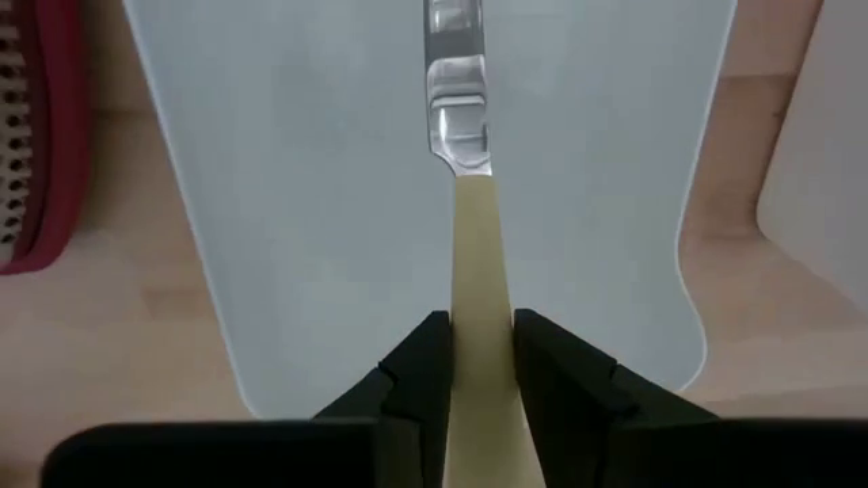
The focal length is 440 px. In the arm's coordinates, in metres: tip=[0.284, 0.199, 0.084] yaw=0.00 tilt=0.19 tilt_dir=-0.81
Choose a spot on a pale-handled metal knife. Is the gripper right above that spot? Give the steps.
Pale-handled metal knife: pixel (467, 205)
Where the gripper would land: (478, 324)
Error right in the image ~ -0.002 m
Error up in the image ~ 0.029 m
Image right, in the arm's axes = (cos(yaw), sin(yaw)) = (cos(0.00), sin(0.00)) = (1.000, 0.000)
Image up, in the arm's axes = (-sin(yaw), cos(yaw)) = (0.000, 1.000)
Move = error right * image right + error up * image up = -0.002 * (1.000, 0.000) + 0.029 * (0.000, 1.000) = (-0.002, 0.029) m
Goal = tip + move = (0.284, 0.199) + (-0.002, 0.029) = (0.282, 0.228) m
Length of the move = sqrt((-0.002)**2 + 0.029**2) = 0.029 m
Lined up (within 0.02 m)? 0.029 >= 0.02, so no
